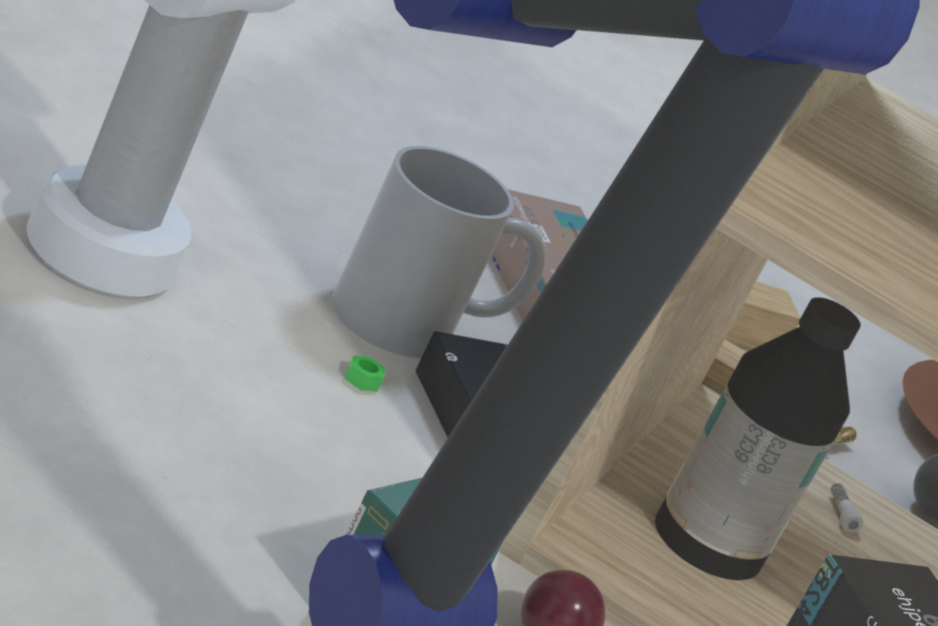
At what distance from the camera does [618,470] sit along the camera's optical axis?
1.54m

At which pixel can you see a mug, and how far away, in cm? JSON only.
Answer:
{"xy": [430, 252], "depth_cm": 154.3}

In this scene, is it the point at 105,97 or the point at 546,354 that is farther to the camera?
the point at 105,97

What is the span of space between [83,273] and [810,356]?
39.4cm

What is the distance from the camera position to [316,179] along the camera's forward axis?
1.72 metres

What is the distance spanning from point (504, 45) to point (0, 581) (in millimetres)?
884

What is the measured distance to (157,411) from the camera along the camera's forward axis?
1.42 metres

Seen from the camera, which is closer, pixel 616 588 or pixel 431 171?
pixel 616 588

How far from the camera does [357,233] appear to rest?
5.522 feet

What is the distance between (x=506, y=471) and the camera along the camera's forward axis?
1120 millimetres

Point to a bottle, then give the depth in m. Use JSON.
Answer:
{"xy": [761, 446], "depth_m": 1.447}

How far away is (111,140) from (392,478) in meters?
0.24

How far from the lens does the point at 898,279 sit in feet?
4.41

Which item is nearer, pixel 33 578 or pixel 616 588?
pixel 33 578

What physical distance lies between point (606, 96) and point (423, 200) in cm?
52.6

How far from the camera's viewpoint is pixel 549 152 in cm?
190.4

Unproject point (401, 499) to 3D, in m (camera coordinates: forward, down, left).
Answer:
(1.300, 0.088, 0.032)

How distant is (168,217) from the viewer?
5.008 feet

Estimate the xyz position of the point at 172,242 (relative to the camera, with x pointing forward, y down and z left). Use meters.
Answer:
(1.505, -0.039, 0.163)
